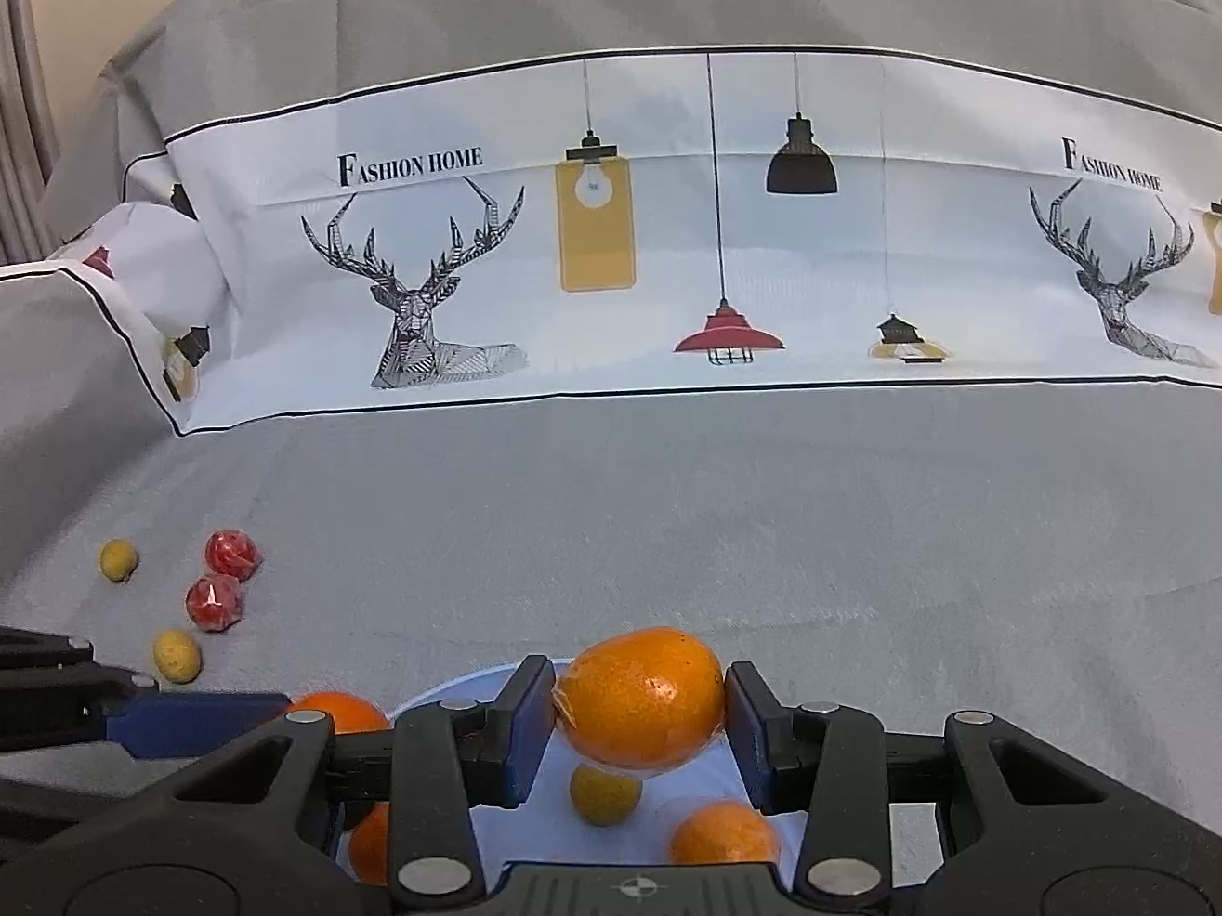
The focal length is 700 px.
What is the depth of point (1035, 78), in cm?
43.1
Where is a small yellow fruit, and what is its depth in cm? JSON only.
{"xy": [603, 800], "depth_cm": 23.8}
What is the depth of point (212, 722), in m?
0.15
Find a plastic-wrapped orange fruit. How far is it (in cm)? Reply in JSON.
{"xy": [639, 700], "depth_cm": 13.6}
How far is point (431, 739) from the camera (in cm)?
8.9
